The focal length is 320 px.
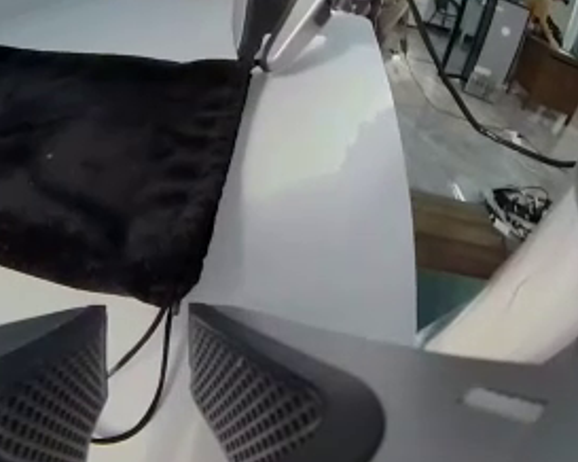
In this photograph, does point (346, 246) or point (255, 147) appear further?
point (255, 147)

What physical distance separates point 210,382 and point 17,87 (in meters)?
0.290

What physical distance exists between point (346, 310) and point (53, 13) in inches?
24.01

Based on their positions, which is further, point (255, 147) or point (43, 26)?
point (43, 26)

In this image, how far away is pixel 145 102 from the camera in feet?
0.720

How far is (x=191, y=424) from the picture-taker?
0.384ft

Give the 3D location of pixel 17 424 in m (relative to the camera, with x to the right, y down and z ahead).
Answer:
(-0.058, 0.053, 0.056)

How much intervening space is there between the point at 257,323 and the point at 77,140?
17.2cm

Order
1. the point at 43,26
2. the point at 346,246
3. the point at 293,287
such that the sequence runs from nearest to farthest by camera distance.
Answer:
the point at 293,287
the point at 346,246
the point at 43,26

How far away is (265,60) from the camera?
0.867 ft

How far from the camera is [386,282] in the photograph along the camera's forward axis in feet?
0.606

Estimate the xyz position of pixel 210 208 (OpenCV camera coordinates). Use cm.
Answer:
(-4.1, -1.1, 17.2)

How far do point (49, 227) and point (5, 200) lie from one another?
0.123 feet

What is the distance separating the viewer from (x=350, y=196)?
219mm

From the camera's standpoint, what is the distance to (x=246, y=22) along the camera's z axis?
0.855ft

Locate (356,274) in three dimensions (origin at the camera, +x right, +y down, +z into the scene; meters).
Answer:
(0.035, 0.023, 0.183)

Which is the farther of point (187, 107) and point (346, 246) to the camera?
point (187, 107)

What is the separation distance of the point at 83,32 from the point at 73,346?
429 millimetres

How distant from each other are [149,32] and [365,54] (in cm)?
29.1

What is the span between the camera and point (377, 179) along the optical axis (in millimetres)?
237

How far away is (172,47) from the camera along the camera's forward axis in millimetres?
311

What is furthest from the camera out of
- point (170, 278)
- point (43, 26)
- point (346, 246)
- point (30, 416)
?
point (43, 26)

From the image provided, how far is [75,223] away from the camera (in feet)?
0.463
